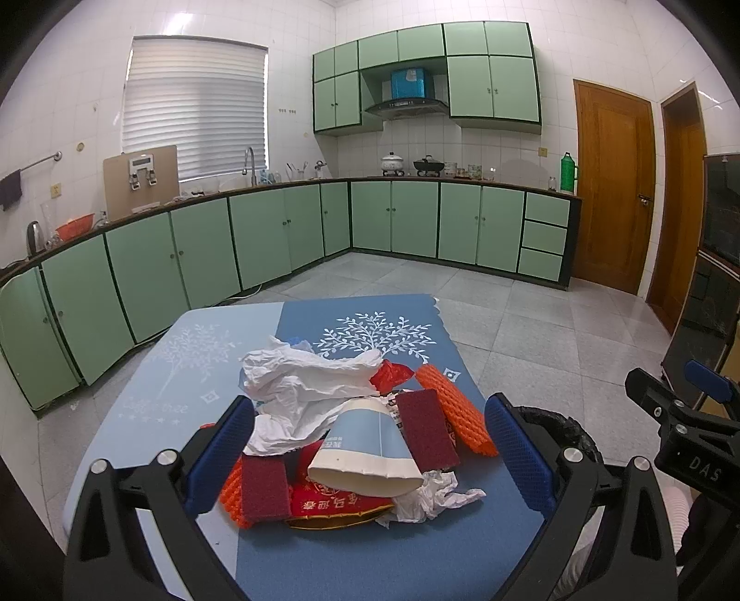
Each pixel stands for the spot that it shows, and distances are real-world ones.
The distance from point (309, 174) to point (343, 72) is 1.23 m.
From the viewpoint of this photo, point (343, 72) is 2.12 m away.
Comparing how far point (309, 174) and point (524, 465) are from the camera, the farther is point (309, 174).
Out of point (301, 150) and point (557, 179), closest to the camera is point (557, 179).
Point (485, 107) and point (524, 465) are 2.55 m apart.
